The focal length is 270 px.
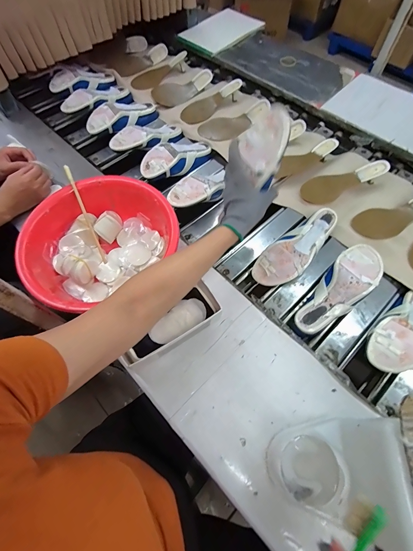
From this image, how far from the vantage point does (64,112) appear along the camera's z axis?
2.787ft

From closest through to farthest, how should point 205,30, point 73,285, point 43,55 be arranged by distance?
point 73,285 → point 43,55 → point 205,30

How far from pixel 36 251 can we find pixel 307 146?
2.490 feet

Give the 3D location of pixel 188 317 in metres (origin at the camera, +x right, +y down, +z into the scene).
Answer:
(-0.033, 0.077, 0.492)

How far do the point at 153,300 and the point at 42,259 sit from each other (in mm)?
298

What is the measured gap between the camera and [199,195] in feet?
2.07

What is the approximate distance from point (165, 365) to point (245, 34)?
4.059 ft

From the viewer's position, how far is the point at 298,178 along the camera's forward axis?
0.77 m

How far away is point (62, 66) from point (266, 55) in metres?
0.74

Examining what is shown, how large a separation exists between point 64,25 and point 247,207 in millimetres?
873

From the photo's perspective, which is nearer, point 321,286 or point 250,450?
point 250,450

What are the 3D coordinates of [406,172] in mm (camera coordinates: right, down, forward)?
(556, -286, 748)

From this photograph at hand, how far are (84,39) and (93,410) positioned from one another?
4.184ft

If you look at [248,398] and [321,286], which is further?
[321,286]

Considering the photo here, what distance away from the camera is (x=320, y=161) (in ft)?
2.60

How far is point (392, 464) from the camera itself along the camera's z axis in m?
0.29

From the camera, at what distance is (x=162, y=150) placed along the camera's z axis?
71.4 centimetres

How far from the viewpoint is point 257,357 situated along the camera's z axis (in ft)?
1.60

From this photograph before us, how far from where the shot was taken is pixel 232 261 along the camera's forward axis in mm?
623

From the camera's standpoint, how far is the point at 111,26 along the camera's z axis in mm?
916

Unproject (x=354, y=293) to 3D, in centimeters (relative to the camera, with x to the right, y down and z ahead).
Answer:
(28.6, 3.5, 51.9)

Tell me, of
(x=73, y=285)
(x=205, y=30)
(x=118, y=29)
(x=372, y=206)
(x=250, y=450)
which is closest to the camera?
(x=250, y=450)

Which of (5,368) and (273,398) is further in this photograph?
(273,398)
